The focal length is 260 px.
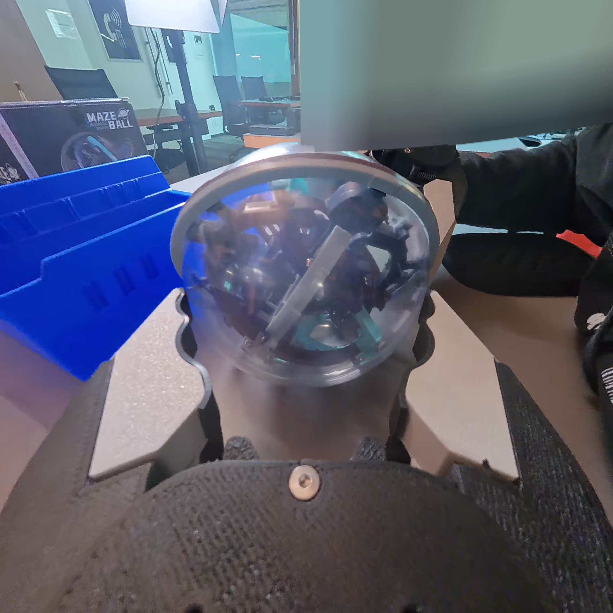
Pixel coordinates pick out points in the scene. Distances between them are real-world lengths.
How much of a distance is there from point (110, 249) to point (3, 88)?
6.034m

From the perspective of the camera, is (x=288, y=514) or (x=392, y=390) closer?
(x=288, y=514)

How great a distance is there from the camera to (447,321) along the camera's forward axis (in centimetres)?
10.1

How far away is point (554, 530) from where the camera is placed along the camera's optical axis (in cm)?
4.7

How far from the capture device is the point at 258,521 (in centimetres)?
4.5

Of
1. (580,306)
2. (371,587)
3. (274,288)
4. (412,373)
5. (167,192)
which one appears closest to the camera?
(371,587)

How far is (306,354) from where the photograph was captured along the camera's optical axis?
0.459ft

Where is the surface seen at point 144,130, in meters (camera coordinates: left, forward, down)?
(1.551, 2.467, -1.689)

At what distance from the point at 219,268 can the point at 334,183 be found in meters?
0.064

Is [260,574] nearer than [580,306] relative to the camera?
Yes

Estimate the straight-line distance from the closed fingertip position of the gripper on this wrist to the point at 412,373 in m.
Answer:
0.088

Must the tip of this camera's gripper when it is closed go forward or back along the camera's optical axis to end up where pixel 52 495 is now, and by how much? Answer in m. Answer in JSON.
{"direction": "back", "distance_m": 0.101}

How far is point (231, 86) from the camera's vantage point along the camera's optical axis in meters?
3.592

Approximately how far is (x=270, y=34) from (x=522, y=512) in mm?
6803

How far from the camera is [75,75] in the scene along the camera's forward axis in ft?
6.140

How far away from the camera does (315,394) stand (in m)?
0.198

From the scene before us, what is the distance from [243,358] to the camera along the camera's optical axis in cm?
14.3

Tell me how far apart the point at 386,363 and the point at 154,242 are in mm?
220

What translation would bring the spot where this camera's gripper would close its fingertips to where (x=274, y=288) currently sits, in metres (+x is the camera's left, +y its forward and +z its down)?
(0.015, -0.032, 0.006)

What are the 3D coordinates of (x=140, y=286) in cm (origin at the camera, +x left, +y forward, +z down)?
(14.1, 21.8, -1.7)

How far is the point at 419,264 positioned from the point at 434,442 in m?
0.088

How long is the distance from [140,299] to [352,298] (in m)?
0.192

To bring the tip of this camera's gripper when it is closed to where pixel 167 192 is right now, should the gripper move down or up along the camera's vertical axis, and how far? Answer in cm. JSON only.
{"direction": "up", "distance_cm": 17.0}

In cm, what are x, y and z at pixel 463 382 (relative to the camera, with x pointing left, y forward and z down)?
(-4.6, 7.6, 2.2)

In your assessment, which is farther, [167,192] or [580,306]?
[167,192]

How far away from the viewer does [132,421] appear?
0.065m

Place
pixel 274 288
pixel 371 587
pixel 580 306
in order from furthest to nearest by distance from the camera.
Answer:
pixel 580 306
pixel 274 288
pixel 371 587
